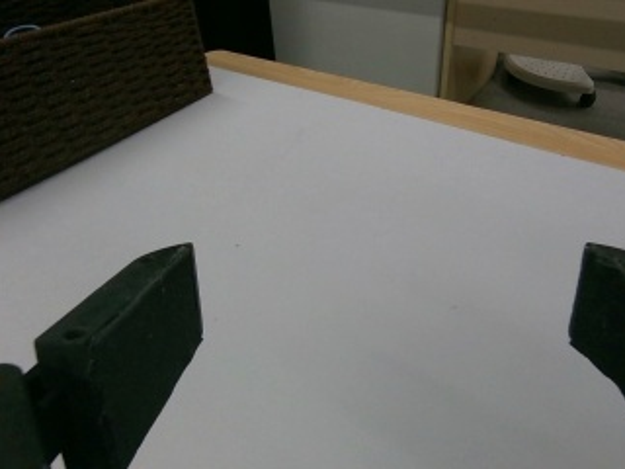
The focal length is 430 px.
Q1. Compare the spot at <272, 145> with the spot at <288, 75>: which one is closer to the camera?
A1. The spot at <272, 145>.

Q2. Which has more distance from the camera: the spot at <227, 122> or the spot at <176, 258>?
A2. The spot at <227, 122>.

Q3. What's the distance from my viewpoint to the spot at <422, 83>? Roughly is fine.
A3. 59 inches.

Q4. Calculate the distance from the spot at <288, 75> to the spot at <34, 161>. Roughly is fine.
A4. 13 inches.

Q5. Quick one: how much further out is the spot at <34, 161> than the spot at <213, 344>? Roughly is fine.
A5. 6 inches.

